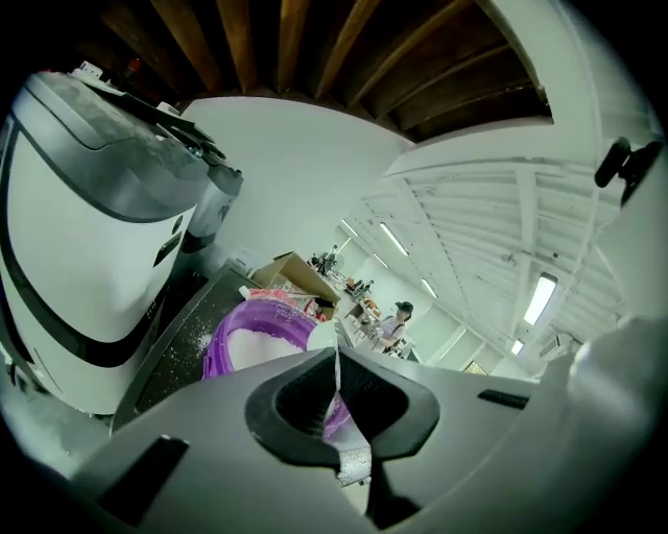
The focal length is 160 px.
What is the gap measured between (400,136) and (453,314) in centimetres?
580.1

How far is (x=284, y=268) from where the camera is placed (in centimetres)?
102.2

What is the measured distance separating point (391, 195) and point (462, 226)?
4.524 feet

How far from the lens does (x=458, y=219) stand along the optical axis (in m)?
1.838

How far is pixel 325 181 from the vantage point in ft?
4.142

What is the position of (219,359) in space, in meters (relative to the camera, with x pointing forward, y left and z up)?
(0.094, 0.085, -0.067)

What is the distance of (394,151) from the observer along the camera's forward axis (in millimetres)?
1288

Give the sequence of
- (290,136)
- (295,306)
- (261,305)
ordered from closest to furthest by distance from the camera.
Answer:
(261,305), (295,306), (290,136)

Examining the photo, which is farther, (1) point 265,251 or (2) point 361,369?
(1) point 265,251

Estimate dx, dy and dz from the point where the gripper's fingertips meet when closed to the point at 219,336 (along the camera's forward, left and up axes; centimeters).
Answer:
(0.1, 10.4, -0.3)

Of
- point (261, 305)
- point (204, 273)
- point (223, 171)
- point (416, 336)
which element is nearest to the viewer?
point (261, 305)

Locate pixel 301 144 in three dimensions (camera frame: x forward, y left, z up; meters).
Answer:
(1.054, 0.255, 1.014)

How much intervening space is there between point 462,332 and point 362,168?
5.756 metres

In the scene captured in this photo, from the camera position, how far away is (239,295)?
402mm

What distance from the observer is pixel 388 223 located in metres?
3.824

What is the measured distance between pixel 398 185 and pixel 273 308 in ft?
8.482

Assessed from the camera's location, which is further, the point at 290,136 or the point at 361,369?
the point at 290,136

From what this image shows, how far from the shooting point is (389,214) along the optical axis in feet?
11.153

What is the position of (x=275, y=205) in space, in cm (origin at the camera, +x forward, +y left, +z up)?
(122.6, 48.6, 54.2)

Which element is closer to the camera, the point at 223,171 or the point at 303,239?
the point at 223,171

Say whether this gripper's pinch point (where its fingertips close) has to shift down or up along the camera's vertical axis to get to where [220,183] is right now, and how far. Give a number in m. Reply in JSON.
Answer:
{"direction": "up", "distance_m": 0.508}

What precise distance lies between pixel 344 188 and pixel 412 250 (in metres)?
3.390

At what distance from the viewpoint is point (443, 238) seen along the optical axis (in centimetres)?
256.3

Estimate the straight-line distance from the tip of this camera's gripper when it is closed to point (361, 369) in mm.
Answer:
31

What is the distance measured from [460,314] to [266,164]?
6.305m

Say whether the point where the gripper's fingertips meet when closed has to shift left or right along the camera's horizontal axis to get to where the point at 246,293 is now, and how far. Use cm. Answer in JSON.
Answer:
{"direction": "left", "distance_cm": 24.2}

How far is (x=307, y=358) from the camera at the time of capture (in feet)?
0.297
